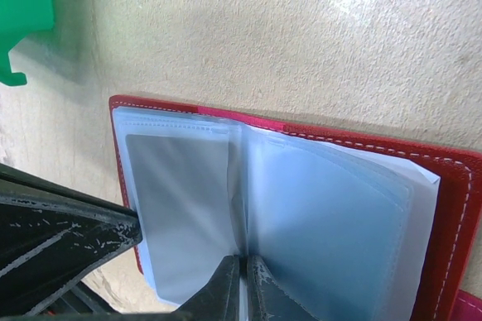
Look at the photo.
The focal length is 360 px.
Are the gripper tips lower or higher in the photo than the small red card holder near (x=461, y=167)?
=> lower
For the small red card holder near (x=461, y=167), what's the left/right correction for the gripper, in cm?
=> right by 5.5
